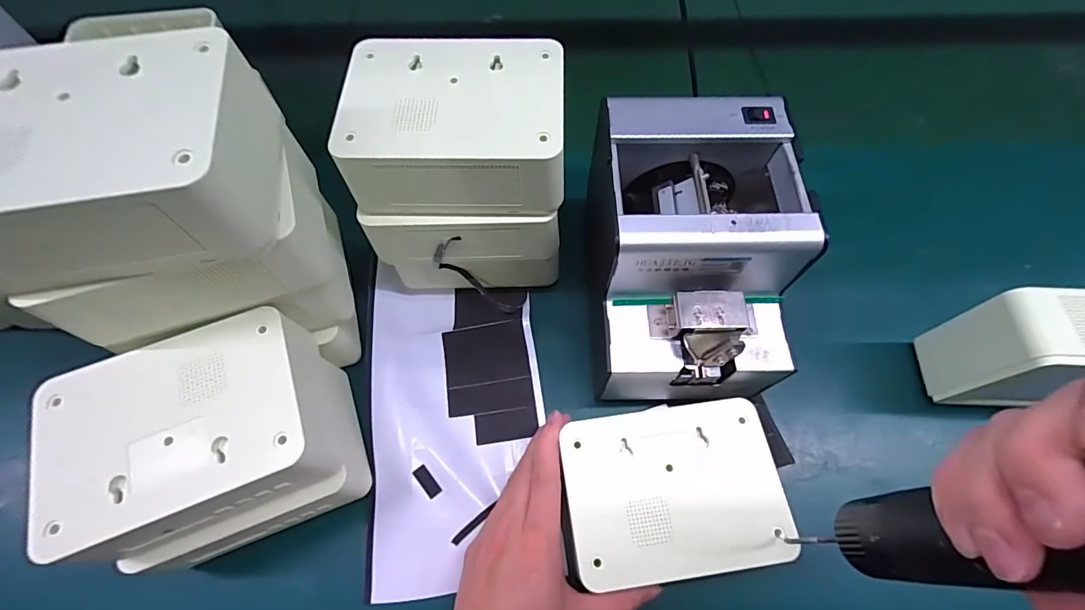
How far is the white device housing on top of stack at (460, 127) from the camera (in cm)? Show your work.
Edge pixels: (331, 128), (563, 128)
Physical span ≈ 15.5 cm
Span in pixels = 563 - 331 = 232 px
Focal length ≈ 470 px
Depth = focal length · physical span / span in pixels = 470 · 15.5 / 232 = 31.4 cm
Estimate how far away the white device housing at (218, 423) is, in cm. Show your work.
Edge pixels: (28, 509), (353, 396)
Physical span ≈ 22.2 cm
Span in pixels = √((353 - 28)² + (509 - 396)²) = 344 px
Depth = focal length · physical span / span in pixels = 470 · 22.2 / 344 = 30.3 cm
